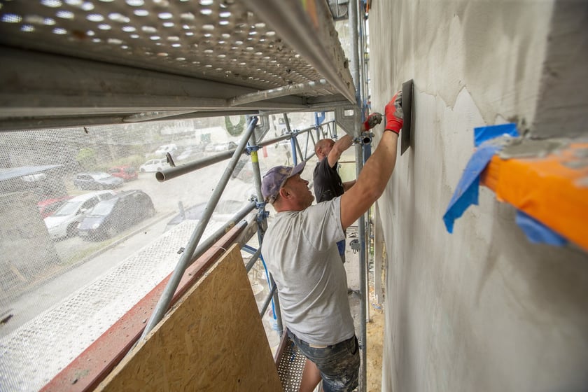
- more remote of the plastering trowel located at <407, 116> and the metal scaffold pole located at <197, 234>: metal scaffold pole
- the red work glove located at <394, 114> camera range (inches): 50
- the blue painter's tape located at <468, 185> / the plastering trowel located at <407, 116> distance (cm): 85
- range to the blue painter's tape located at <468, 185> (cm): 53
